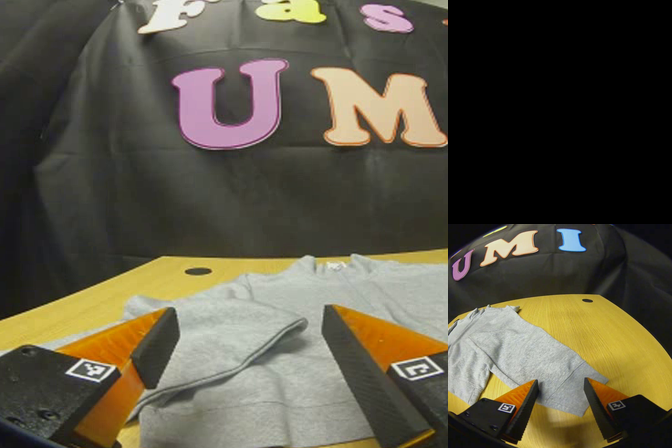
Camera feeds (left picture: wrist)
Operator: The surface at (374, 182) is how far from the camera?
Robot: 0.638 meters.
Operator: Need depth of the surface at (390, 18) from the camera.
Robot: 0.572 meters.
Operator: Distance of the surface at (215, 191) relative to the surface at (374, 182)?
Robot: 0.394 meters.
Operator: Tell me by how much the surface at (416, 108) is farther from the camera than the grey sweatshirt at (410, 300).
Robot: 0.278 meters.
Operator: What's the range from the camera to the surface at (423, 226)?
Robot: 0.620 meters.
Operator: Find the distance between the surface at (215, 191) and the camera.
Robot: 0.691 meters.
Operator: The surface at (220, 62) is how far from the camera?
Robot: 0.662 meters.
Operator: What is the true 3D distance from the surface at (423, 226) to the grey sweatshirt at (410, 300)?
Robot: 0.432 meters.
